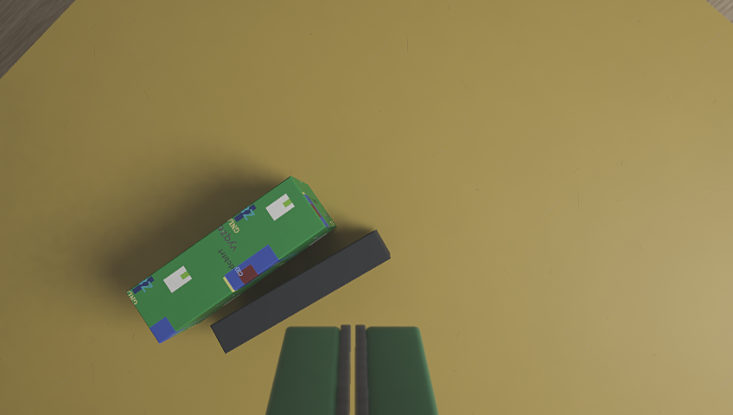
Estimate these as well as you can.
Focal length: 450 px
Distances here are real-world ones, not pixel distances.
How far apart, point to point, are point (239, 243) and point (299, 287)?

Approx. 0.043 meters

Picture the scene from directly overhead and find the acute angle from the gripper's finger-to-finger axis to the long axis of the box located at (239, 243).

Approx. 35 deg

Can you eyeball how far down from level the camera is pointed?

Approx. 86 deg

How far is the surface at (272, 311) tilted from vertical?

Approx. 90 deg

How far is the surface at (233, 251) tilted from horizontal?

Approx. 0 deg

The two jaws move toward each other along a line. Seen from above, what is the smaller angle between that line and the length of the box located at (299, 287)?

Approx. 30 deg

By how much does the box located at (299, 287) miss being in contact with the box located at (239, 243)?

Approx. 0.008 meters

